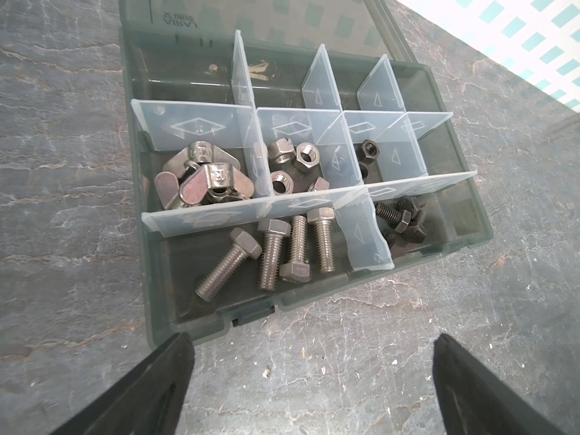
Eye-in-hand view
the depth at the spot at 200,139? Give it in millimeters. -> 195
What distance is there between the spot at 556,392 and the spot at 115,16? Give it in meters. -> 0.588
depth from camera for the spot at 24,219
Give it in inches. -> 6.6
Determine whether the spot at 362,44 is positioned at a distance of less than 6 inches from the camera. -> No.
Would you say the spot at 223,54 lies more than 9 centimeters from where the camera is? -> Yes.
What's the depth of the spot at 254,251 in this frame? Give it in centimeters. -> 17.9
